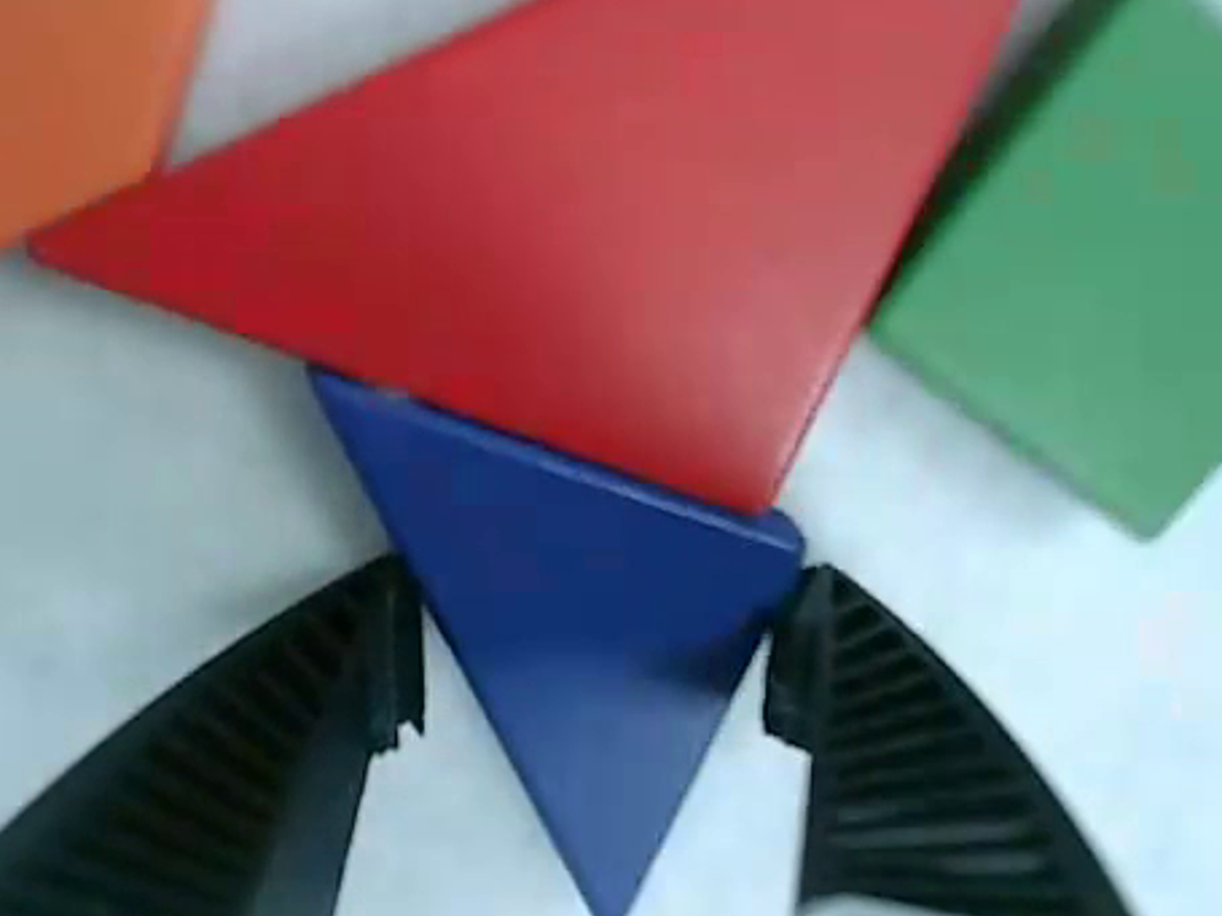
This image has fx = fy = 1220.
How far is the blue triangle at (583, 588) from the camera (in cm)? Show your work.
True size ≈ 2.8 cm
Edge pixels: (458, 655), (723, 514)
Size in the image = √((723 - 458)² + (655 - 514)²) = 300 px
Distance from the camera = focal length × true size / size in the image = 1220 × 2.8 / 300 = 11.4 cm
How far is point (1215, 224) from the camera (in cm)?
10.2
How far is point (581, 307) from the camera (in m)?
0.106
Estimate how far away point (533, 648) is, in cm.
11.3
